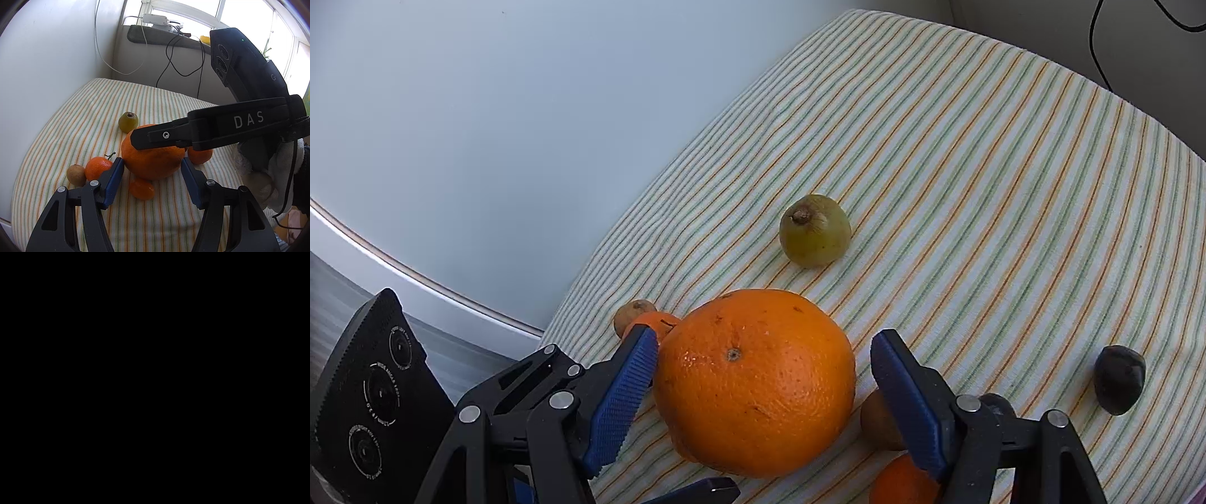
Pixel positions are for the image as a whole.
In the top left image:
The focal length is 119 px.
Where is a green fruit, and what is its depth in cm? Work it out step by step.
Position in the image: (128, 122)
Edges: (119, 128), (136, 115)
Size in pixels = √((136 - 119)² + (128 - 115)²) = 21 px
Actual size ≈ 3.4 cm
Depth = focal length · actual size / size in pixels = 119 · 3.4 / 21 = 19.3 cm
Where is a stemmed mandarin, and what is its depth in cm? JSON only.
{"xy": [98, 168], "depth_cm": 10.3}
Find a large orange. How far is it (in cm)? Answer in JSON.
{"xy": [153, 160], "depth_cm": 10.7}
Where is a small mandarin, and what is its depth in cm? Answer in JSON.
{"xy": [141, 189], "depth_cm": 11.2}
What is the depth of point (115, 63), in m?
0.45
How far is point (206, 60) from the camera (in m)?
0.43
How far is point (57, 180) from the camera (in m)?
0.10
